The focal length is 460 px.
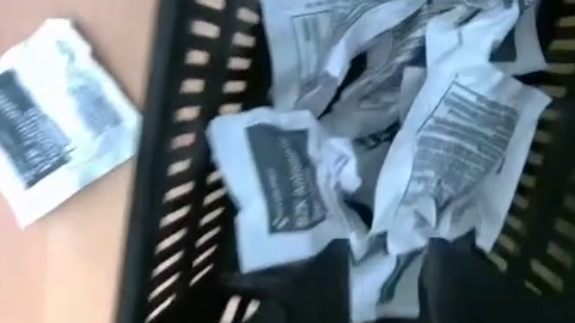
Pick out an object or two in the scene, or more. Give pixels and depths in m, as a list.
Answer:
- black bin (170, 128): 0.105 m
- packet (37, 121): 0.161 m

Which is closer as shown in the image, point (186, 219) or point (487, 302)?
point (487, 302)

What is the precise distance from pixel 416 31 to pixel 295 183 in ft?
0.18

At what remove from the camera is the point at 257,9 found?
0.13 meters

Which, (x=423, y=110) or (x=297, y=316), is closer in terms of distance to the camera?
(x=297, y=316)

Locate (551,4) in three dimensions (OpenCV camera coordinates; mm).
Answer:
(81, -48, 131)

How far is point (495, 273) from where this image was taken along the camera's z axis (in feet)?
0.26

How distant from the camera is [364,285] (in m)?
0.13

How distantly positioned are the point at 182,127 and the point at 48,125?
75mm

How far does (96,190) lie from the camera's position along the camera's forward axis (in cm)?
16.6

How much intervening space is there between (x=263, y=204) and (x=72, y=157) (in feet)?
0.24

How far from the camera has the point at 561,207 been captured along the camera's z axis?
11.6 cm

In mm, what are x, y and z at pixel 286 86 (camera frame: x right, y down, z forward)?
(0, -21, 130)

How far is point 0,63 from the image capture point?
16.1cm

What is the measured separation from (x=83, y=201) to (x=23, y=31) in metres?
0.06

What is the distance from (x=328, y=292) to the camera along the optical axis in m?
0.07

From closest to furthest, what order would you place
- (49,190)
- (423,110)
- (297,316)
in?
(297,316)
(423,110)
(49,190)

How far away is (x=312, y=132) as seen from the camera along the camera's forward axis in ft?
0.41
